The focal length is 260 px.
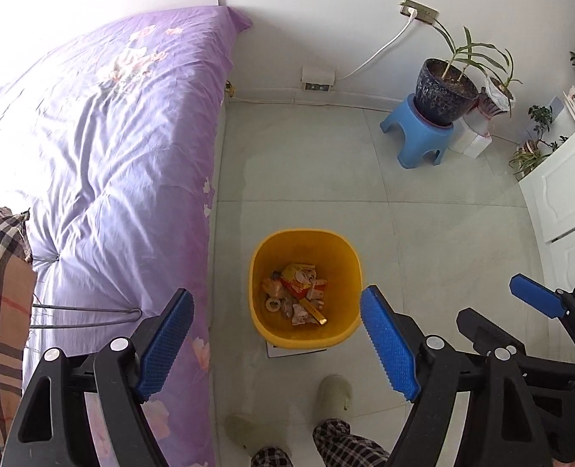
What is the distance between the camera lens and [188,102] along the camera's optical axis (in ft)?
1.480

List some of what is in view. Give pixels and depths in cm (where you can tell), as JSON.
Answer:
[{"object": "yellow bin", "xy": [305, 331]}, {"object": "bed", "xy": [109, 135], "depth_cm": 42.1}, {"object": "trash", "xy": [298, 292], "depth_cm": 62.7}]

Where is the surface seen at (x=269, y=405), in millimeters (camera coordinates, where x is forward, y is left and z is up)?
(685, 51, -544)

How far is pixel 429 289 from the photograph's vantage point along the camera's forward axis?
0.848 m

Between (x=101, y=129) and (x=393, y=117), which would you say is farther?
(x=393, y=117)

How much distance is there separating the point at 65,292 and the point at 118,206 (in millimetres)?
185

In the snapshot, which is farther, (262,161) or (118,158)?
(262,161)

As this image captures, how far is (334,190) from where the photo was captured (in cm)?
95.7

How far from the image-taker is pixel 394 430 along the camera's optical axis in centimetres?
66.1

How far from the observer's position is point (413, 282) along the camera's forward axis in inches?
33.63

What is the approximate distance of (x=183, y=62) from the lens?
1.589ft

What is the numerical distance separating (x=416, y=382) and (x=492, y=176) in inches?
60.75

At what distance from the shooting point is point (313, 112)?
3.597ft

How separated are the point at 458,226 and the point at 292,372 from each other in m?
0.889

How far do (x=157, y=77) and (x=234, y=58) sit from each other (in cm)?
52.5

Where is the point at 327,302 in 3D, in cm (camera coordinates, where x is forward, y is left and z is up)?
(64.4, -10.4, -17.6)

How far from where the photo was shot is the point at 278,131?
1.038 m

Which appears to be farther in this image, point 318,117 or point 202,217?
point 318,117
